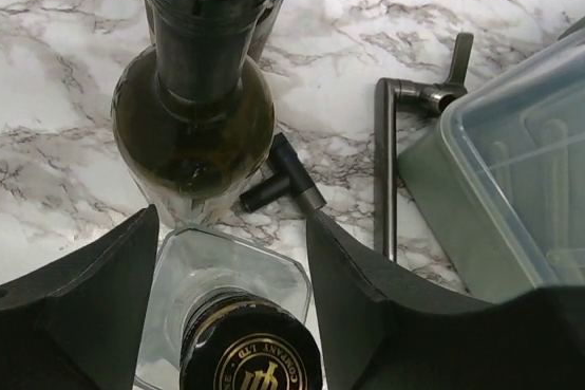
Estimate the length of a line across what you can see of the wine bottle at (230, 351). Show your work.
True size ≈ 2.7 cm
Edge pixels: (182, 351), (319, 351)
Size in pixels = 319 − 182 = 137 px
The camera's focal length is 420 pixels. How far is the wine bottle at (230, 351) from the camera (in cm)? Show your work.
Distance from the camera = focal length × true size ÷ size in pixels = 420 × 2.7 ÷ 137 = 8.3 cm
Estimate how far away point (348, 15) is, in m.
0.430
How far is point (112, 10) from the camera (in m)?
0.391
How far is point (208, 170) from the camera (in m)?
0.175
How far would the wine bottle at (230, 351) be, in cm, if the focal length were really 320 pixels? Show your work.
Distance from the camera = focal length × true size ÷ size in pixels = 320 × 2.7 ÷ 137 = 6.3 cm
